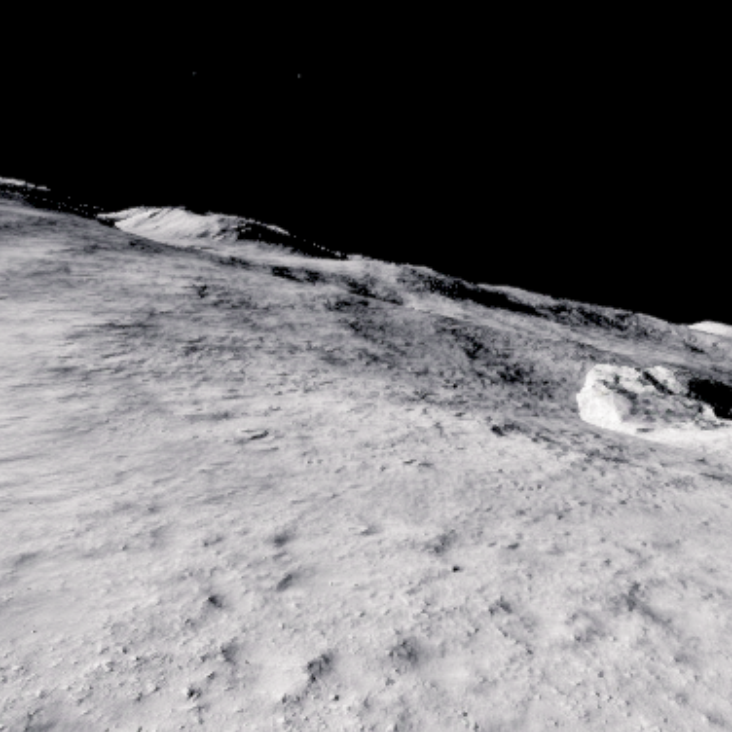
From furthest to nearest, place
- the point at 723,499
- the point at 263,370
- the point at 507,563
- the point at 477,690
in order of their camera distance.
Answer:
the point at 263,370
the point at 723,499
the point at 507,563
the point at 477,690

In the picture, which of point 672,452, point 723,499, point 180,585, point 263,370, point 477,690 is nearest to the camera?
point 477,690

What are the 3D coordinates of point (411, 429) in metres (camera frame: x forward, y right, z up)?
(26.63, 1.81, -2.63)

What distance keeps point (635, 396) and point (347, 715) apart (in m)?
47.1

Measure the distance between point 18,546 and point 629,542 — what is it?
450 inches

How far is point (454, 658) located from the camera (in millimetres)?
7666

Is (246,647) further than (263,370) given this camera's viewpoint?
No

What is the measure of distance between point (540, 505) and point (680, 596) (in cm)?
522

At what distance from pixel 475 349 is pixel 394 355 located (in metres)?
19.3

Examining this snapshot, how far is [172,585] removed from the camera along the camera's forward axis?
8.82 metres

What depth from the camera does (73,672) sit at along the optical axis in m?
6.50

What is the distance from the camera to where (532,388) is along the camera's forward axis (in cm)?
6375

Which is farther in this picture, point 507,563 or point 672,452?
point 672,452

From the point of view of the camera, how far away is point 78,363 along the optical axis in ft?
117

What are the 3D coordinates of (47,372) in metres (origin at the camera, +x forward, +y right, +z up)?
(31.97, -17.07, -0.37)

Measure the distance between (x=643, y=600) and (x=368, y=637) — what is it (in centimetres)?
476

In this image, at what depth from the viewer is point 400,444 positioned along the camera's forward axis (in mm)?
22348

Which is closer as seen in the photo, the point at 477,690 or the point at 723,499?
the point at 477,690

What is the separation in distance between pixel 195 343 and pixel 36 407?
26.7 m

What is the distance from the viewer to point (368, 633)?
8.05 m

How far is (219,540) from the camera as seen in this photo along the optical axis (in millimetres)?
10742

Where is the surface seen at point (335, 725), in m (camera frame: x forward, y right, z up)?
(6.18, -0.32, -3.44)

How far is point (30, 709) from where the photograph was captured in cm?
584
